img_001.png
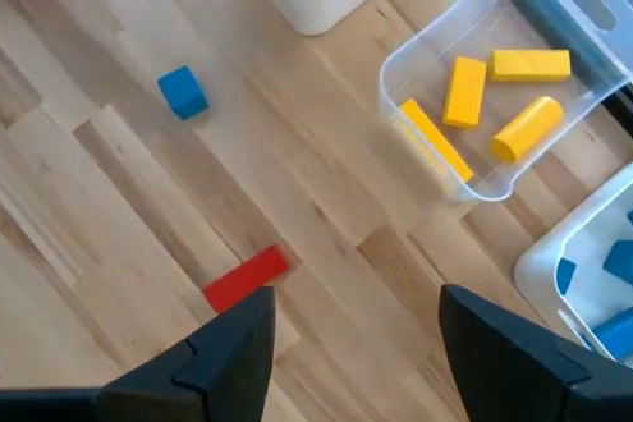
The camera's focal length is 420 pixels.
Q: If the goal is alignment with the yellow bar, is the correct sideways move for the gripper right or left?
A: right
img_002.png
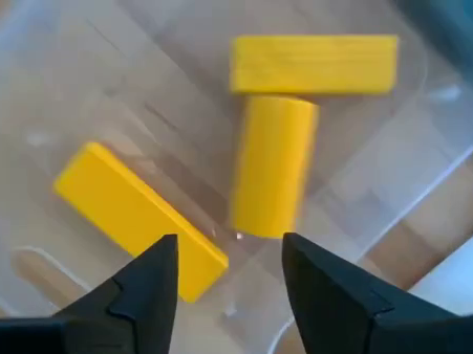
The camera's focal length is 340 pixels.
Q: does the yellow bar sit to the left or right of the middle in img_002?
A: left
